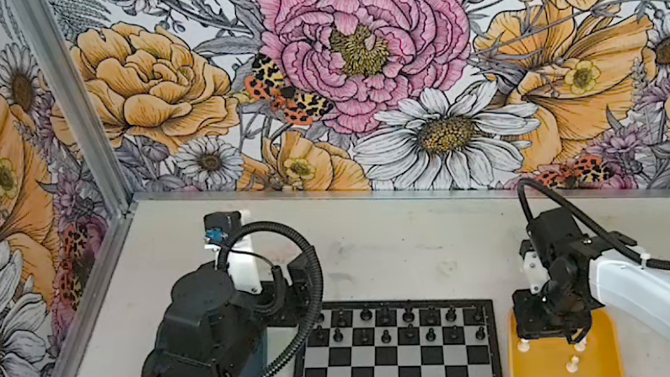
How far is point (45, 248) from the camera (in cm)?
102.2
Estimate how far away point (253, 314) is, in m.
0.673
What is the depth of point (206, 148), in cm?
119.8
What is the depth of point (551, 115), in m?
1.140
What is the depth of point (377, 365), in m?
0.977
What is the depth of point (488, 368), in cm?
97.8
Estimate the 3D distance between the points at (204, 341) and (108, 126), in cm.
74.0
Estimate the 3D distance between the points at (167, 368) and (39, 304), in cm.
53.1
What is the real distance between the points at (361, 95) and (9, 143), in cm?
54.1
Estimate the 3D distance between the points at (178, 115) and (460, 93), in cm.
50.2
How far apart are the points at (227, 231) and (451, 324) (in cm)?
47.6
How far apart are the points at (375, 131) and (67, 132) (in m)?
0.528
